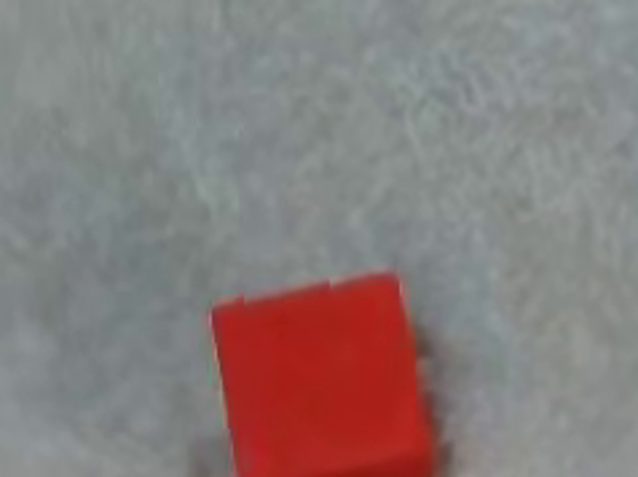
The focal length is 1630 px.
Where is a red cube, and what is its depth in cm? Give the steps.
Pixel: (325, 400)
Edges: (225, 421), (425, 381)
Span in pixels = sqrt((425 - 225)**2 + (421 - 381)**2) = 204 px
Physical span ~ 4.1 cm
Distance from the camera = focal length * physical span / span in pixels = 1630 * 4.1 / 204 = 32.8 cm
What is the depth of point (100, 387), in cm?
37.4
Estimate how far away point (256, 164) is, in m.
0.393
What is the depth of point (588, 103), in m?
0.396
